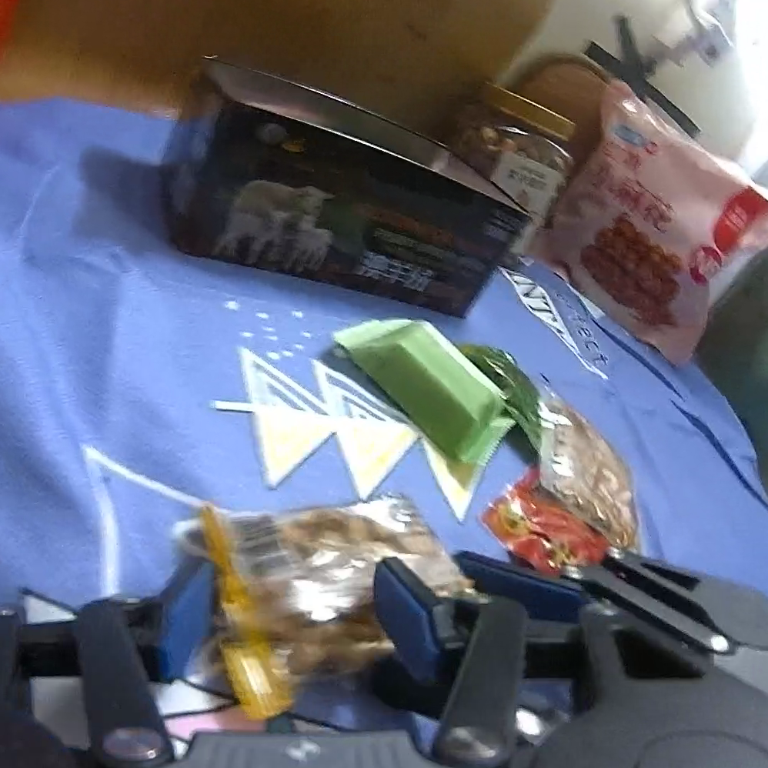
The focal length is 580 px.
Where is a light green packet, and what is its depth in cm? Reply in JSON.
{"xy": [443, 394], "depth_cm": 25.5}
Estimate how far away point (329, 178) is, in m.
0.27
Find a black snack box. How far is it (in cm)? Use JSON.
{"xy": [281, 175], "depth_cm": 25.7}
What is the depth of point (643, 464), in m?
0.34
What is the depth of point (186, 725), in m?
0.13
